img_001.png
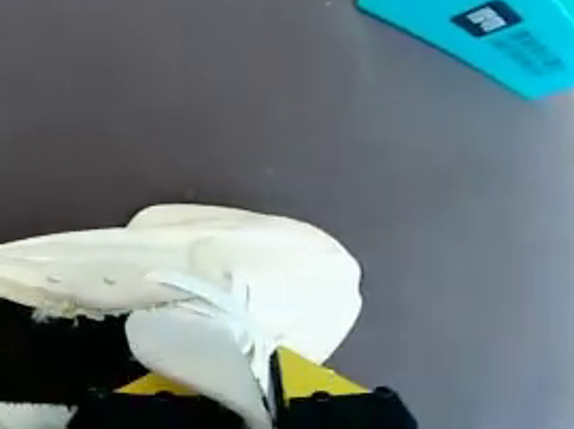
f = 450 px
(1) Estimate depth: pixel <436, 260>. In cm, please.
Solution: 37.8
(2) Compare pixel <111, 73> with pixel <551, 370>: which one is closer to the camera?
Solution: pixel <111, 73>
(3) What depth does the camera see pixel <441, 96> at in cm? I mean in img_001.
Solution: 40.7
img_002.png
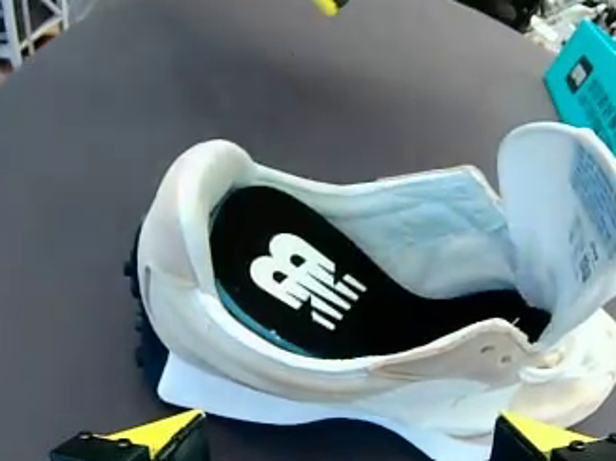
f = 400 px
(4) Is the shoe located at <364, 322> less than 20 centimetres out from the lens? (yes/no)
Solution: Yes.
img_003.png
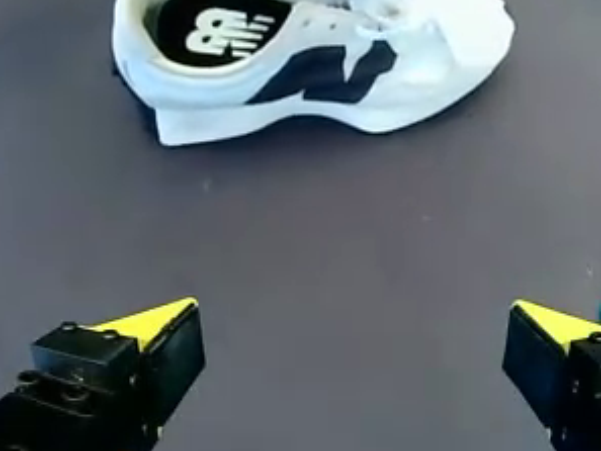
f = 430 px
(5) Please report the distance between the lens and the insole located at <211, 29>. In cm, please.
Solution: 24.0
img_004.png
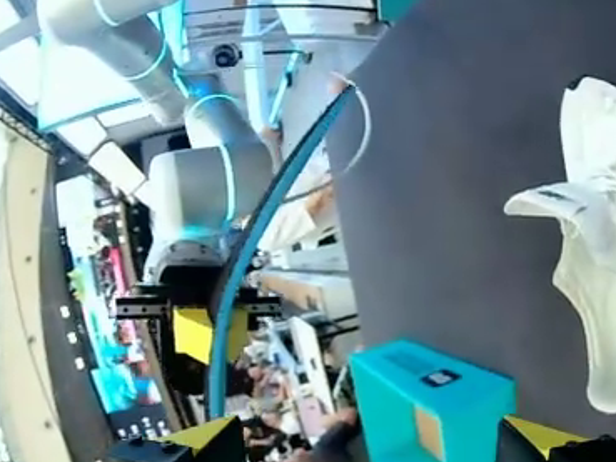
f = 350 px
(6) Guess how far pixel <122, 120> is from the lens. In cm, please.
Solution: 461.6
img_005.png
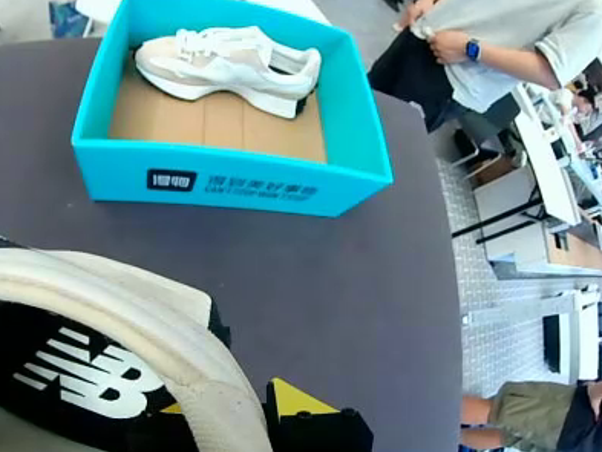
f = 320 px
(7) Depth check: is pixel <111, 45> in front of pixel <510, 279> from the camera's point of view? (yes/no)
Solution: Yes.
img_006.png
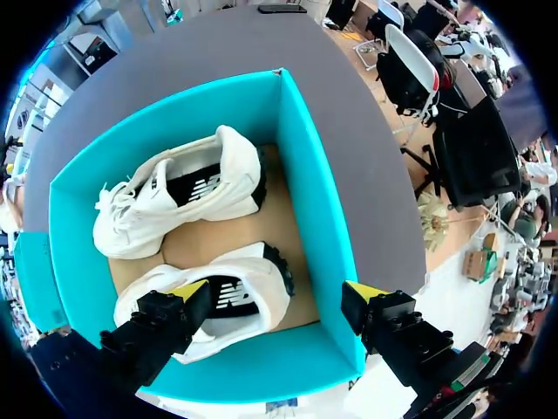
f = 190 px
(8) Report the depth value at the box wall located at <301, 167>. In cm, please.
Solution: 16.8
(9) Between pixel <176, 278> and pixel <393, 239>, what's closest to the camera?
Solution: pixel <176, 278>
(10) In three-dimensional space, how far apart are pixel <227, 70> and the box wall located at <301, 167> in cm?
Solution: 29.9
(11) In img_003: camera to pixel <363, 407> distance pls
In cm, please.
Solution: 27.9
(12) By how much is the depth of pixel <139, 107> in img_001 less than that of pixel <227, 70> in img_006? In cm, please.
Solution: 5.7
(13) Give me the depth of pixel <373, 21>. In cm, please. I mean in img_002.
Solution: 50.2
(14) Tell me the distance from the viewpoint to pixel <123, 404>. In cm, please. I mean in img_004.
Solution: 542.1
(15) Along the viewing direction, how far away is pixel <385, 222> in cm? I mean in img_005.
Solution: 57.1
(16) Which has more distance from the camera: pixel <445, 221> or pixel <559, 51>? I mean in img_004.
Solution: pixel <445, 221>
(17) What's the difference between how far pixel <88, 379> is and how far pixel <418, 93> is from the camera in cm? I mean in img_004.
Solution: 457.0
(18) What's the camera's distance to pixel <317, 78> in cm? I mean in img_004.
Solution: 342.0
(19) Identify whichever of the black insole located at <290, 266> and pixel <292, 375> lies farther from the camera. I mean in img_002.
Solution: black insole located at <290, 266>
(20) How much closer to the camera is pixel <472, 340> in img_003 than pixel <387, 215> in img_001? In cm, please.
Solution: 5.4
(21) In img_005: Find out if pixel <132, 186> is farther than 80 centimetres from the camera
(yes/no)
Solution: No.
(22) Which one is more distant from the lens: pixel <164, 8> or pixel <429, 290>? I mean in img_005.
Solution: pixel <429, 290>
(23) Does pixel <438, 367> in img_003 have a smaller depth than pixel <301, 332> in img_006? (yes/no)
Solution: No.
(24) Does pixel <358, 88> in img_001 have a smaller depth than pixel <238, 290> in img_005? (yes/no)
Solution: Yes.
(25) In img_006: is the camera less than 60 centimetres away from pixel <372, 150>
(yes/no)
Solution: Yes.
